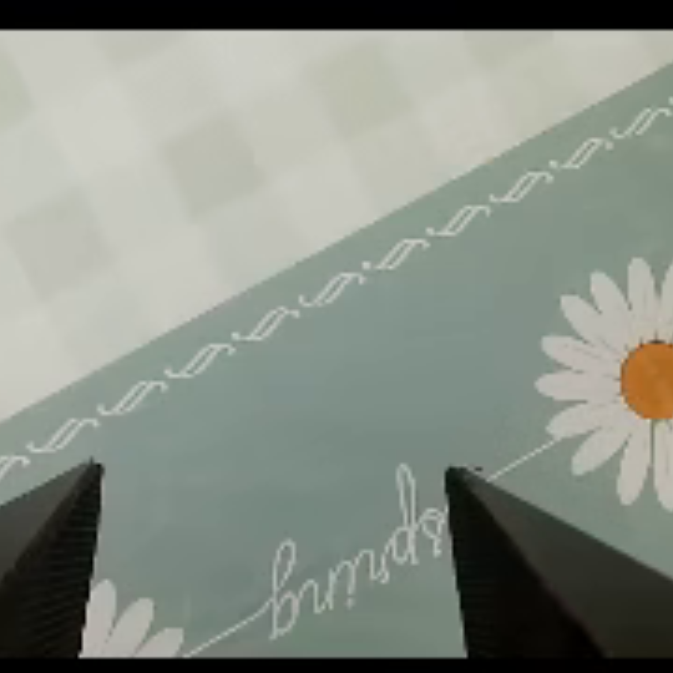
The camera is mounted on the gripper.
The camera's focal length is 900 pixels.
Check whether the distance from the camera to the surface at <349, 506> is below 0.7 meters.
yep
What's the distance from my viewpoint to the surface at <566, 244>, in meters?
0.447 meters
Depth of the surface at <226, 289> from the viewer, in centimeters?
41.6 centimeters
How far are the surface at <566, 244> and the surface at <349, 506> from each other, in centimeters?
16.6 centimeters
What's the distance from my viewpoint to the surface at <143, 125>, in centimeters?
41.4 centimeters
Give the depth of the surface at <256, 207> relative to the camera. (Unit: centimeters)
42.1 centimeters
